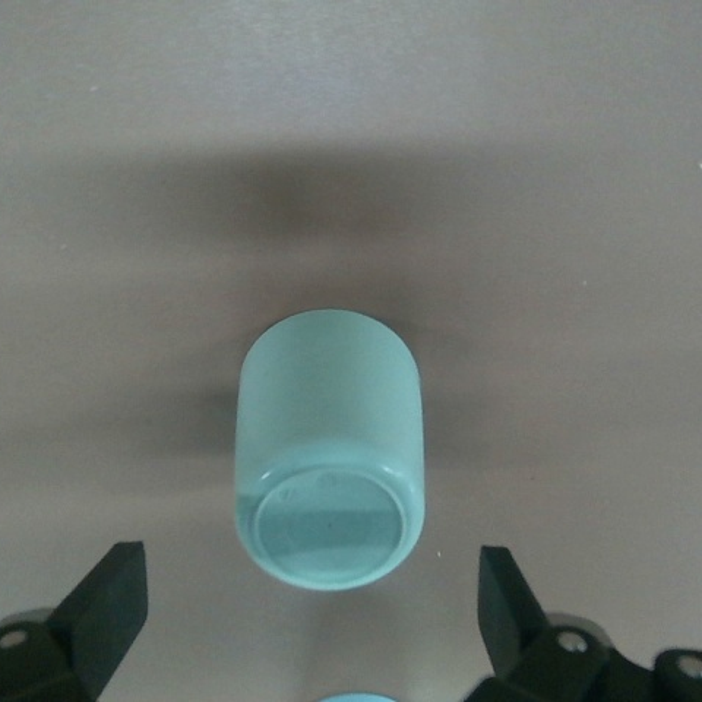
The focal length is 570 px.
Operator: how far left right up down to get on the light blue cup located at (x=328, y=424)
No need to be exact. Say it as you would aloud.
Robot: Right: zero centimetres, up: four centimetres
